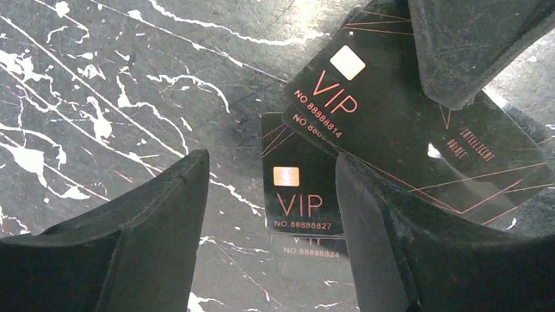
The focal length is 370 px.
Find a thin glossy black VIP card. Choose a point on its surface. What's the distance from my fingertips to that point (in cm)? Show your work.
Where the fingertips would meet: at (270, 160), depth ~ 14.9 cm
Thin glossy black VIP card: at (459, 157), depth ~ 14.4 cm
Forward = object depth - fingertip depth = 14.4 - 14.9 = -0.5 cm
Right of the fingertips ~ 7.3 cm
Down from the fingertips ~ -0.1 cm
Total distance = sqrt(forward**2 + right**2 + down**2) = sqrt((-0.5)**2 + 7.3**2 + (-0.1)**2) = 7.3 cm
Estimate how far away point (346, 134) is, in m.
0.15
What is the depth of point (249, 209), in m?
0.17
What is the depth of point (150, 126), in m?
0.17
